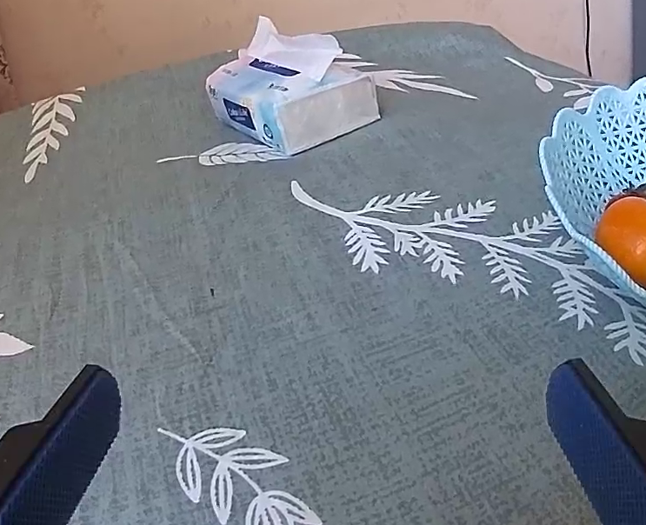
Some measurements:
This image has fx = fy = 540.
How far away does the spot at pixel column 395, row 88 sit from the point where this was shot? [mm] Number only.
467
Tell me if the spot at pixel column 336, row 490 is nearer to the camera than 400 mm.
yep
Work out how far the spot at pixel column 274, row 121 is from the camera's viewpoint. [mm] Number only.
368
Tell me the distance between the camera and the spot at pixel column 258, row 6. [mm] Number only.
1080
